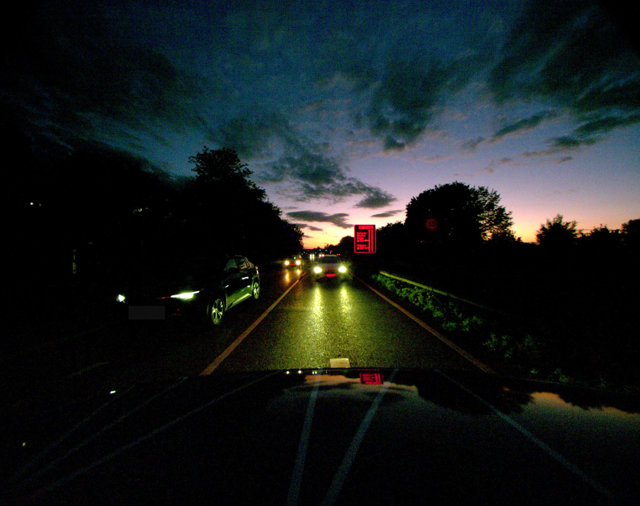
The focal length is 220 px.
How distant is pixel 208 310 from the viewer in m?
4.66

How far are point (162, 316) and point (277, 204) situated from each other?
60502 millimetres

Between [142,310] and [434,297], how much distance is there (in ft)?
21.8

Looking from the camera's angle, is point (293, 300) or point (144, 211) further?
point (144, 211)

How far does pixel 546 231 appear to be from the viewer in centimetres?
2956

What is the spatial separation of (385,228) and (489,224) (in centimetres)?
3417

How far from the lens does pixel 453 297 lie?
5146 mm

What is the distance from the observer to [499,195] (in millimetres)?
28736

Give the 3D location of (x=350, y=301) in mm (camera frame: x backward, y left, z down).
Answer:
(-7894, -1048, 1597)

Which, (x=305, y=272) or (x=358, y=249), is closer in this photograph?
(x=305, y=272)

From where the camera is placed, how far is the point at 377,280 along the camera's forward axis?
34.1 ft

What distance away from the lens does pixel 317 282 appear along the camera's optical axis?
43.6 feet

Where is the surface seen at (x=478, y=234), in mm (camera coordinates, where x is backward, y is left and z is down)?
(-28438, -19904, -2638)

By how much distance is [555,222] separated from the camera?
28.6 m

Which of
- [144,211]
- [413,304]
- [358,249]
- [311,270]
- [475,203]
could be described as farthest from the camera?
[144,211]

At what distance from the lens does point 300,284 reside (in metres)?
12.3

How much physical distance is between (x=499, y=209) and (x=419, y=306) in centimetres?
3144

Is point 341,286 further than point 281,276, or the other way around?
point 281,276

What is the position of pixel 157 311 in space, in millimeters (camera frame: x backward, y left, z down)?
(-4046, 2947, 1004)

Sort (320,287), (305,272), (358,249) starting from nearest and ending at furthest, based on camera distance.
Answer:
(320,287) < (305,272) < (358,249)

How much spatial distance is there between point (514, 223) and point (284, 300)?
103ft

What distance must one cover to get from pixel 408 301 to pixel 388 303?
0.66 m

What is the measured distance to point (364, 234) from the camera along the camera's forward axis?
86.0 feet
